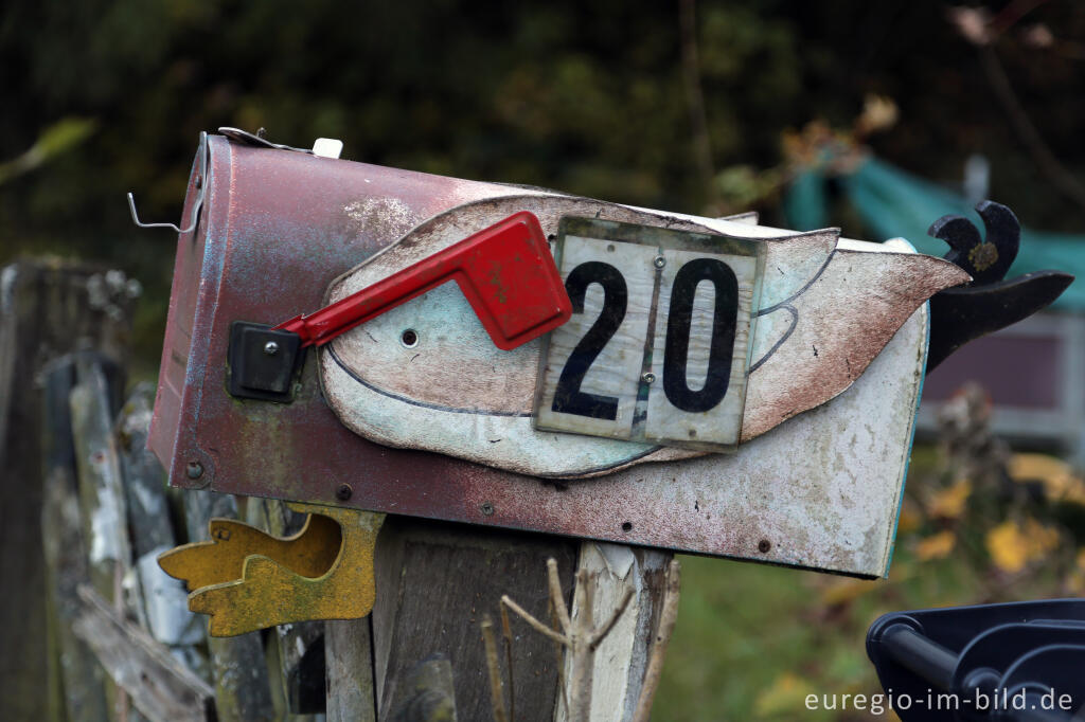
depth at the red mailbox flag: 104.8 cm
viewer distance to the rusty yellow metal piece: 106.3 cm
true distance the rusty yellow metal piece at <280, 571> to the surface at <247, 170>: 25.4 cm
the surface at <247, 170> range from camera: 105.3 cm
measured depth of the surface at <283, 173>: 106.1 cm
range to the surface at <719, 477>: 108.1 cm
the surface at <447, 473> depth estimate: 106.9 cm
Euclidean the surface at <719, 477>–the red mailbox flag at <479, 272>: 20.5 cm
